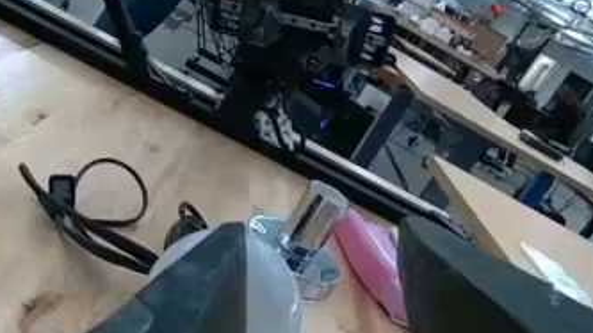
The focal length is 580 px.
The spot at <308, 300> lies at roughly 49.2 cm from the camera.
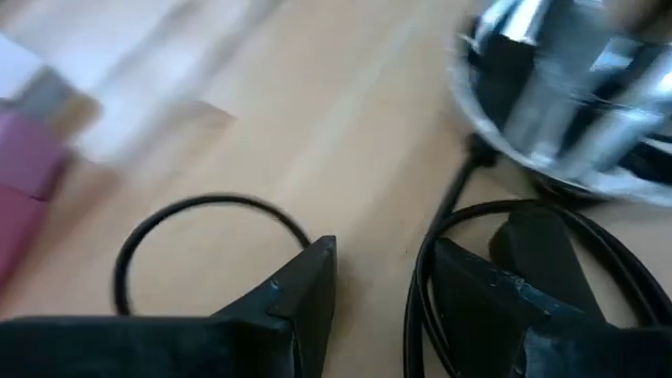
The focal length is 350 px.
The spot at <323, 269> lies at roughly 8.1 cm from the camera.
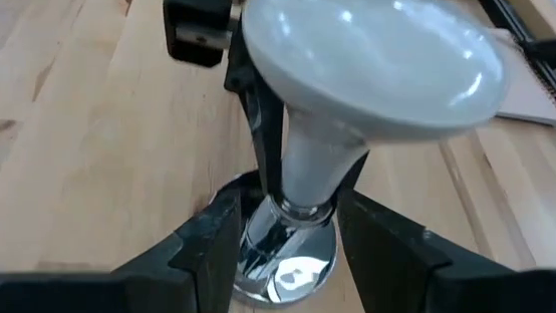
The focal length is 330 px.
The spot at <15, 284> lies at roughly 3.5 cm from the camera.
